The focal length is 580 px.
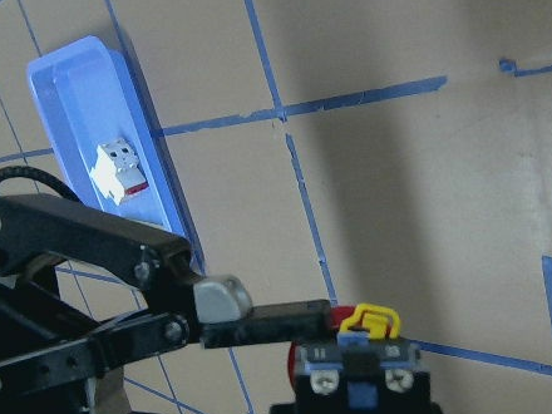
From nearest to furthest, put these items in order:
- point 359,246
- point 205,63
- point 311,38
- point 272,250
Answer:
point 311,38
point 359,246
point 205,63
point 272,250

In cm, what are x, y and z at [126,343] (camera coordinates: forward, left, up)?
(17.9, 4.5, -4.1)

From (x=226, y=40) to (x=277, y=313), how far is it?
449mm

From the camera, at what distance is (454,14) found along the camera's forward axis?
0.392 m

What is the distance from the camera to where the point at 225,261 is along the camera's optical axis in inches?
28.97

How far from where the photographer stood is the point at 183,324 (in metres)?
0.174

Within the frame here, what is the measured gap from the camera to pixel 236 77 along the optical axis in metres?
0.583

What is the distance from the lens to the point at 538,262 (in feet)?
1.362

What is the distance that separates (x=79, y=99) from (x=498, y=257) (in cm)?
63.4

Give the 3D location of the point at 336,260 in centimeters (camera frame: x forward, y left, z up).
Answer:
(57.9, -6.1, -5.4)

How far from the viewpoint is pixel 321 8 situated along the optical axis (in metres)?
0.472

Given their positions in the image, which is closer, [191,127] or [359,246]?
[359,246]

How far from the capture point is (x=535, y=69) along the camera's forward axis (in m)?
0.366

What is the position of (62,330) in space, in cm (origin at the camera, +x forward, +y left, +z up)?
(18.2, 6.6, -3.8)

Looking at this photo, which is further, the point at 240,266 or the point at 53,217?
the point at 240,266

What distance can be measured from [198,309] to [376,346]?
0.056 metres

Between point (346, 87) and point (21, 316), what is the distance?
0.359 m

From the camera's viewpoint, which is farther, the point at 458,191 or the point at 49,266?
the point at 458,191

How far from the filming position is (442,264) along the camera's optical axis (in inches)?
18.99

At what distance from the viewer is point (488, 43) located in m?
0.382

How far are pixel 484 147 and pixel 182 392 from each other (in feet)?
2.512

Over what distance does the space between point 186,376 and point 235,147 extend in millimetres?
502

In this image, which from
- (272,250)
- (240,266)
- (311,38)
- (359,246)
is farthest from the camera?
(240,266)
